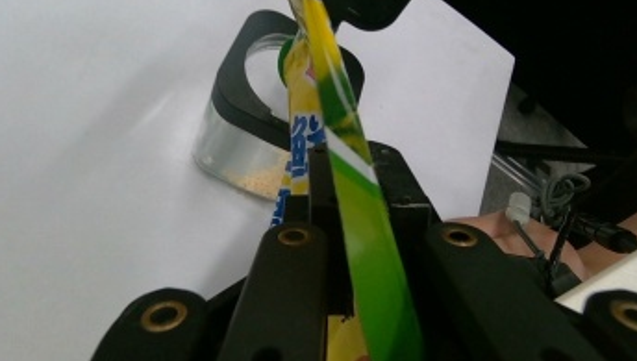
<question>Can you measure the spot at (28, 358) to the jar at (237, 143)? Use a full sentence.</question>
<answer>The vector from the spot at (28, 358) to the jar at (237, 143) has a length of 14.1 centimetres.</answer>
<question>Camera-to-spot at (404, 132) range? Tell me briefly.</question>
<answer>The depth of the spot at (404, 132) is 34.4 centimetres.</answer>
<question>Please compute the straight-line distance between the spot at (254, 136) and the spot at (404, 132). Use a full sentence.</question>
<answer>Measured in 3D, the distance from the spot at (254, 136) to the spot at (404, 132) is 17.9 centimetres.</answer>
<question>Tell me the distance from the viewpoint to the jar at (237, 143). Use a full sentence.</question>
<answer>In camera coordinates, the jar at (237, 143) has a depth of 21.9 centimetres.</answer>
